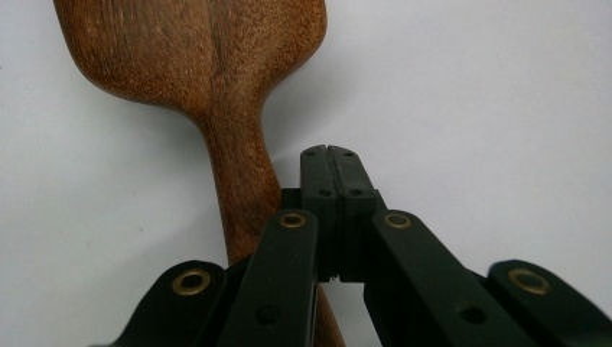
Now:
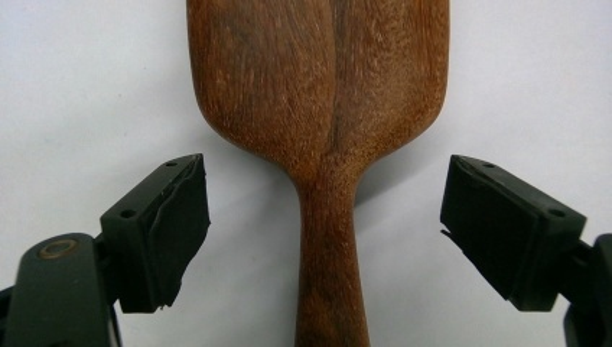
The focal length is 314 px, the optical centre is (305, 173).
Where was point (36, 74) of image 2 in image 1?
out of view
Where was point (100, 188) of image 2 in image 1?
out of view
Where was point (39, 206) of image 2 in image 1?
out of view
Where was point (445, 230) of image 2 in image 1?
hidden
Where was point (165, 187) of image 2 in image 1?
on the gripper
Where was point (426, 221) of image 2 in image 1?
hidden
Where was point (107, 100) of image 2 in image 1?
out of view
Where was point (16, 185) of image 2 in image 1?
out of view
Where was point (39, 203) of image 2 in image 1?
out of view
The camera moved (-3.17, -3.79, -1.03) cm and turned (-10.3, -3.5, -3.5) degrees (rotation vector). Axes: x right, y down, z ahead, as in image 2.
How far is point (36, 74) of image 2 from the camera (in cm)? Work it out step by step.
In image 1: out of view, so can't triangulate
Depth by eye ≈ 12.7 cm
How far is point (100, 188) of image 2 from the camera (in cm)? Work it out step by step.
In image 1: out of view, so can't triangulate
Depth by eye ≈ 12.4 cm
